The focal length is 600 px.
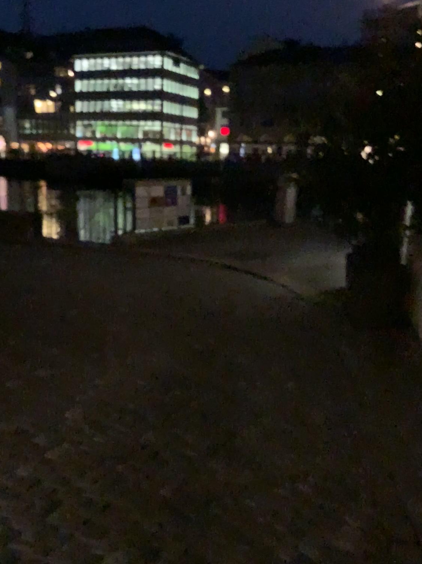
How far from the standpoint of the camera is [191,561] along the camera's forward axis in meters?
2.03

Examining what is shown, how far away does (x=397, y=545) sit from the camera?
2.19 m

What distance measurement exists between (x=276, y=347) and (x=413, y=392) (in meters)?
1.17

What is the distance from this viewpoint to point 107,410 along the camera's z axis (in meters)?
3.28

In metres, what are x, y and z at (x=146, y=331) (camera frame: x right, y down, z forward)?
(-0.52, 0.40, 4.84)

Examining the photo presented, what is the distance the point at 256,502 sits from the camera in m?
2.42

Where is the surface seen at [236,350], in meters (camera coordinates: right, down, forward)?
(0.19, 0.51, 4.41)

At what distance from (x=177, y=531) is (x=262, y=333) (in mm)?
2784

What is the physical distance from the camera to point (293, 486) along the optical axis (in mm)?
2567

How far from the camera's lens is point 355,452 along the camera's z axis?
2.91 metres

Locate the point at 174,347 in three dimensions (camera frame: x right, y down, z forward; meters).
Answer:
(-0.27, 0.49, 4.42)

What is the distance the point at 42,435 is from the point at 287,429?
125 centimetres

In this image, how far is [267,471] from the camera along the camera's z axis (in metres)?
2.68

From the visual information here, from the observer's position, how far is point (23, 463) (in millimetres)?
2639

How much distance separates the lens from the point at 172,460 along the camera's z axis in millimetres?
2743

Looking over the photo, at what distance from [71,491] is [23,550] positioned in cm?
40
